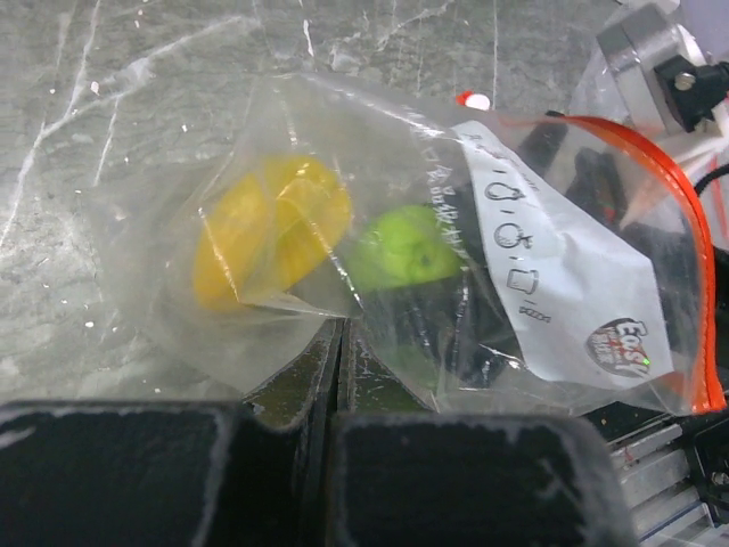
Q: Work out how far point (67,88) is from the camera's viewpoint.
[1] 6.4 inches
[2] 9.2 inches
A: 2
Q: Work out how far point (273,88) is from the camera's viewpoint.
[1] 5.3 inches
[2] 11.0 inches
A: 2
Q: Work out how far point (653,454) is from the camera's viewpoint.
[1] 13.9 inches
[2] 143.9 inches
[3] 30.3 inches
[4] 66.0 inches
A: 1
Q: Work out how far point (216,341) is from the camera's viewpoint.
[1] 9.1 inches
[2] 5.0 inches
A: 1
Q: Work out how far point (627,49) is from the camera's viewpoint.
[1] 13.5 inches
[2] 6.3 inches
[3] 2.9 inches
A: 2
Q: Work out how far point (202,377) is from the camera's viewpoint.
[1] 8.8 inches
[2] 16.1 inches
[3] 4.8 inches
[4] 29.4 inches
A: 1
